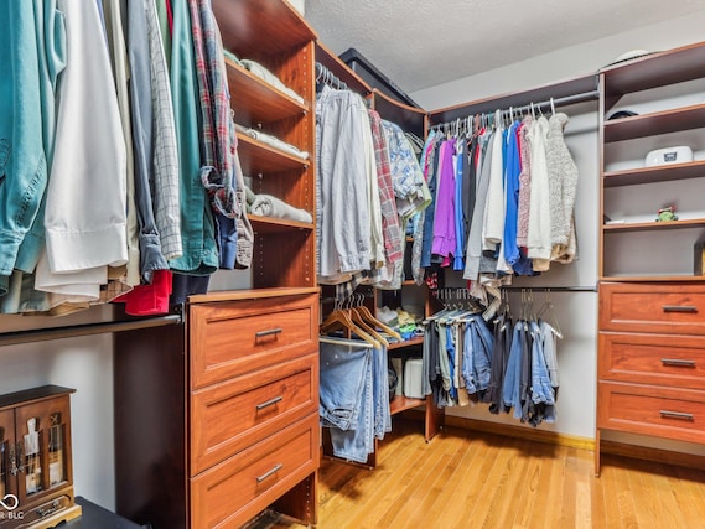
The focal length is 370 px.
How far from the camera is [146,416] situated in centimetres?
108

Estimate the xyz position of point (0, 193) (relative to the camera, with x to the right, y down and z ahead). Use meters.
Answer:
(-0.54, -0.11, 0.58)

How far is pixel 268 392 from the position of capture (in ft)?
3.93

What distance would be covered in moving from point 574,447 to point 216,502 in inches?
79.8

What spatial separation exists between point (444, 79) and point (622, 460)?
2.55m

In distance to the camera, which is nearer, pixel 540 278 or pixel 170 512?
pixel 170 512

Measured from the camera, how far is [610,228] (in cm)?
179

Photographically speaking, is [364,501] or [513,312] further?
[513,312]

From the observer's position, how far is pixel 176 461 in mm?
996

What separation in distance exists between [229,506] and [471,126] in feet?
7.13

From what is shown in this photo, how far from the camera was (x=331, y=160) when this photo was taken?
152cm

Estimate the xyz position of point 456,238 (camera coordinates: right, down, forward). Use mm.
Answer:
(561, -140, 1953)

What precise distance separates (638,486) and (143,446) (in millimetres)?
2131

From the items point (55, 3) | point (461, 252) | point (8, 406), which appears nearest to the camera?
point (55, 3)

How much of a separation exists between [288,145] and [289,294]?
555 millimetres

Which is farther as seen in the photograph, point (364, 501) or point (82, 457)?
point (364, 501)

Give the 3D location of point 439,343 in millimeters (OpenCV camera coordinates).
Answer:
(494, 449, 2064)

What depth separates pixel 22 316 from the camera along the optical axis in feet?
3.29

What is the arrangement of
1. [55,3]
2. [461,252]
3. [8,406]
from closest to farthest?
[55,3] → [8,406] → [461,252]

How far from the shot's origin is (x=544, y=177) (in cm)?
175

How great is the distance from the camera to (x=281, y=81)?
4.98ft

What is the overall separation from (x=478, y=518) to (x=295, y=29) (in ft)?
6.76

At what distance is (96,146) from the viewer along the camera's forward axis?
671 millimetres
